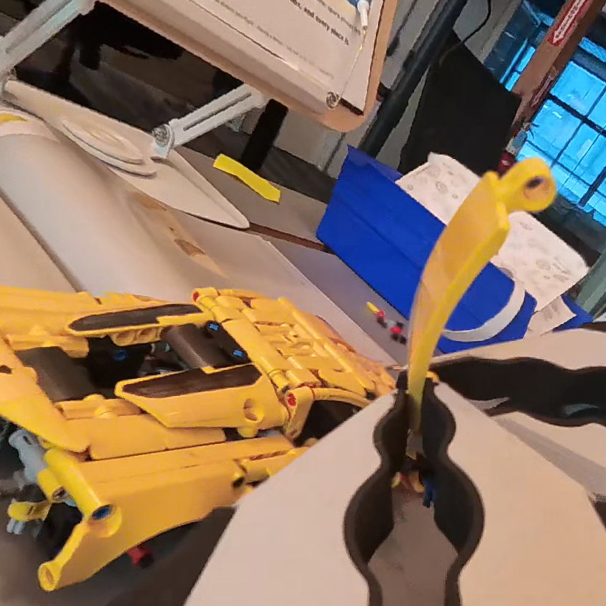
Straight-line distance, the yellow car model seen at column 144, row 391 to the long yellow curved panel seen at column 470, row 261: 12.3 cm.
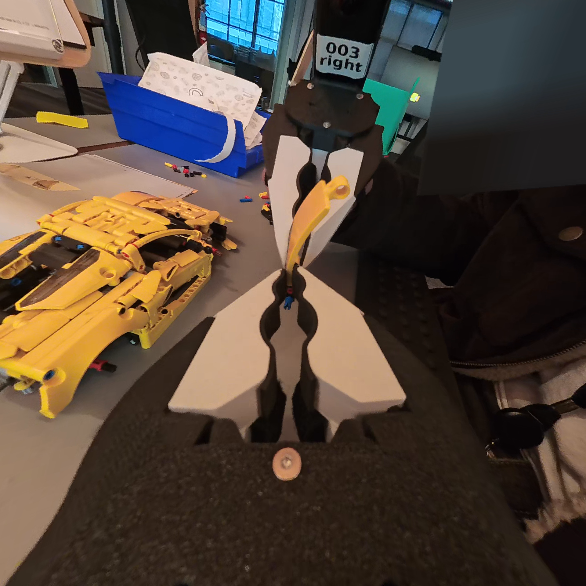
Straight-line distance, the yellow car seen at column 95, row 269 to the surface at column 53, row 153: 38.7 cm.
